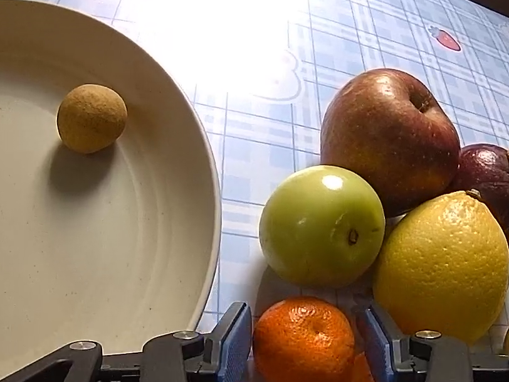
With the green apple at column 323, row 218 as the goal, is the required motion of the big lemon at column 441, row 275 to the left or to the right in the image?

left

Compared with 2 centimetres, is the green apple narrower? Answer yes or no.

No

